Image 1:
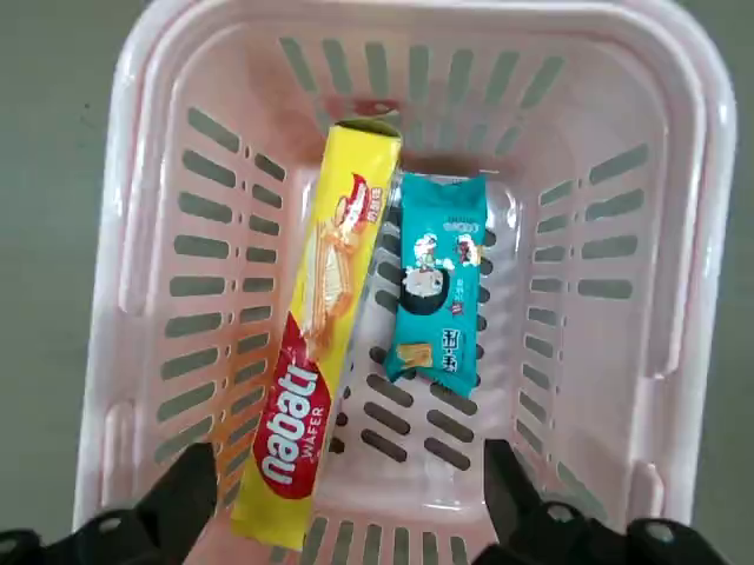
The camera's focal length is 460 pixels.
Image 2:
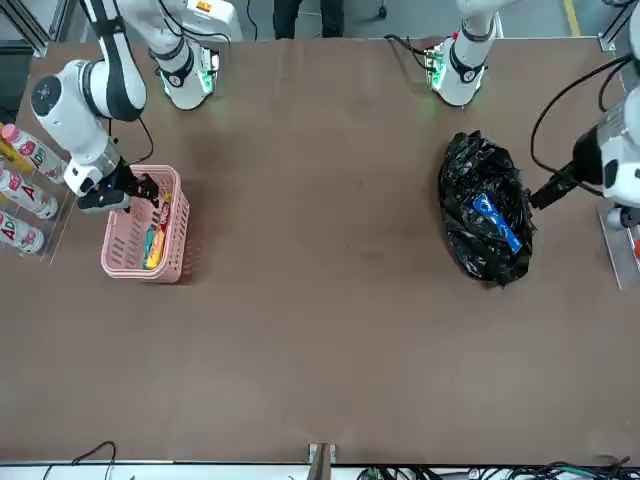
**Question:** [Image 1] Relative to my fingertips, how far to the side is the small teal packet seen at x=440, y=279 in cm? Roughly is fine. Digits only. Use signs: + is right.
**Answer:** 4

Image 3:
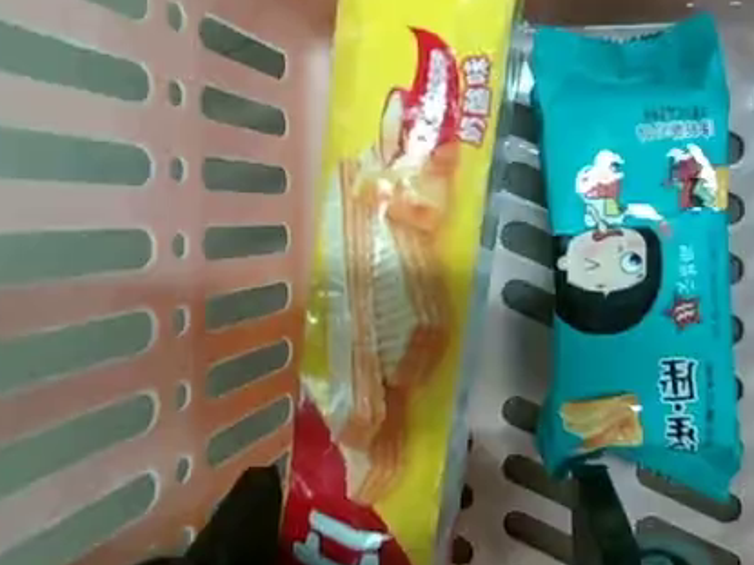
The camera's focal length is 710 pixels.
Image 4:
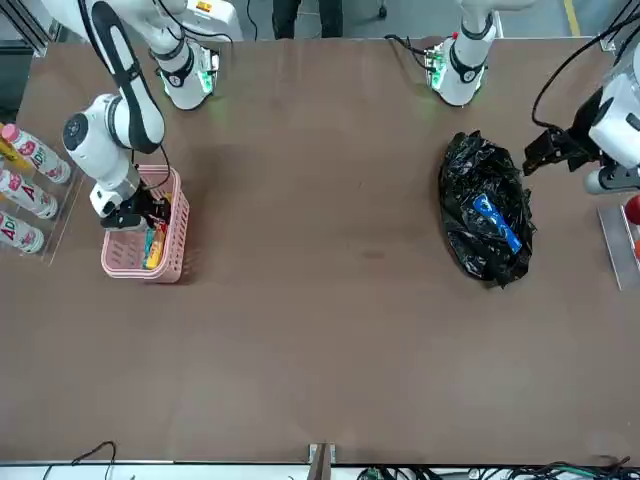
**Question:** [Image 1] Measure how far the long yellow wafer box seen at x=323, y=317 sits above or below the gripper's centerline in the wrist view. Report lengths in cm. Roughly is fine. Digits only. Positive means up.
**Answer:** 3

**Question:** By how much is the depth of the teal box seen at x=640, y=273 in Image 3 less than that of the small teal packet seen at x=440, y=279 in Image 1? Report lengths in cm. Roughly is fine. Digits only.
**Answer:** 8

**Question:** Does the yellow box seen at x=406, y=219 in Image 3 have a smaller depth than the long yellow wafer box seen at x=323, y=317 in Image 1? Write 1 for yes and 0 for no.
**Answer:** 1

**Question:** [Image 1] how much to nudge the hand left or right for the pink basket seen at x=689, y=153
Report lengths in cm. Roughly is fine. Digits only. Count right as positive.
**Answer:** 11

